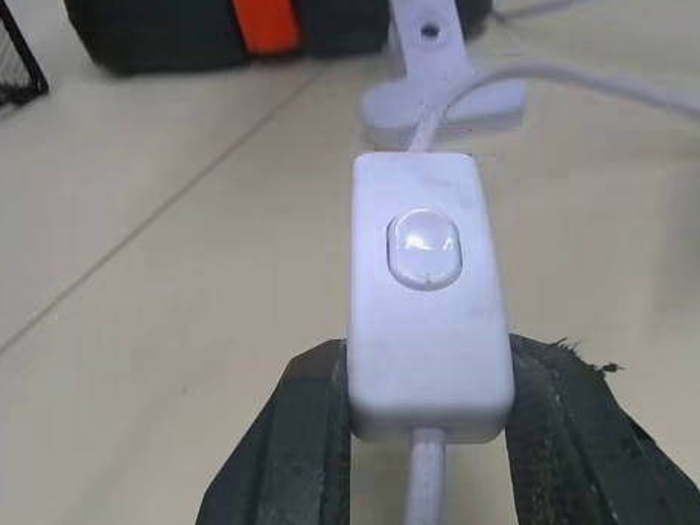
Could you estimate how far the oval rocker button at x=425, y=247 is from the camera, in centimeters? 9 cm
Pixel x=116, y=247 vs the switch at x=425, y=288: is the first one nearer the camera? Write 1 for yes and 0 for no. 0
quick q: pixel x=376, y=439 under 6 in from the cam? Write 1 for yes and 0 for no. 1
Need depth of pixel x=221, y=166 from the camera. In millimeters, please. 273 mm
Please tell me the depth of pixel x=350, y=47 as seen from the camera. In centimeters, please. 33 cm
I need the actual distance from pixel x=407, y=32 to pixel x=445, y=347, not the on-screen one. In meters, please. 0.22 m
